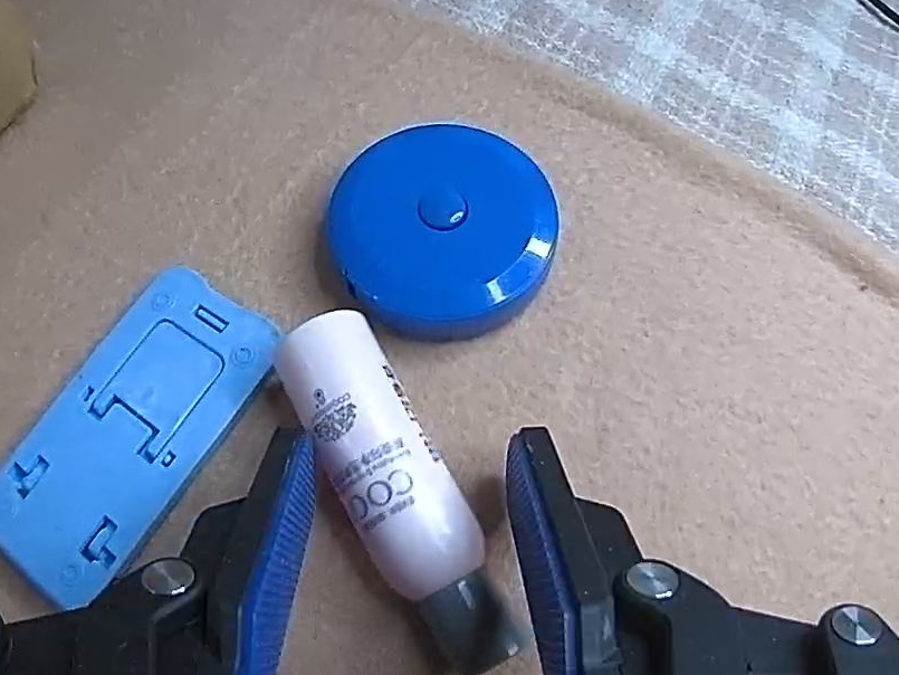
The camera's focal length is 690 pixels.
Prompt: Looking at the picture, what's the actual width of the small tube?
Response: 1.9 cm

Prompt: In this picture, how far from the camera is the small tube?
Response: 11.5 cm

